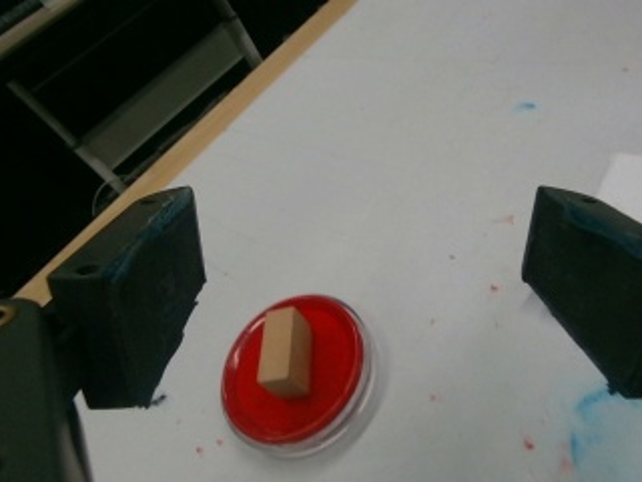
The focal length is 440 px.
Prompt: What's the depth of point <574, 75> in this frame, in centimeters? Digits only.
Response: 27.5

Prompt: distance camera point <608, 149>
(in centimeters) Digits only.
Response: 22.8

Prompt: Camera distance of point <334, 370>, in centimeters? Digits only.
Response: 20.2

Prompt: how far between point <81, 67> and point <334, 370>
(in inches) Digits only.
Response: 64.5

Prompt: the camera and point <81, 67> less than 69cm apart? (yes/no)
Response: no

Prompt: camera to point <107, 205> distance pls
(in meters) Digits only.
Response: 1.640

